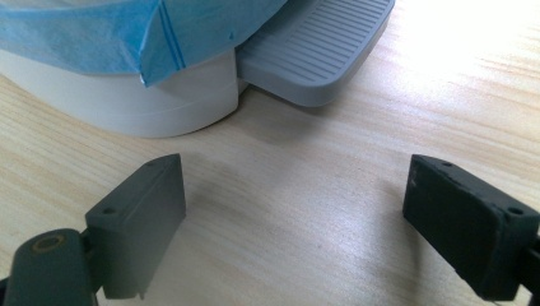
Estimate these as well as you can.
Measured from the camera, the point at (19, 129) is 16.4 centimeters away.
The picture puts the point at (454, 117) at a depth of 15.6 centimeters.
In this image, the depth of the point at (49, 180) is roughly 14.8 centimeters.
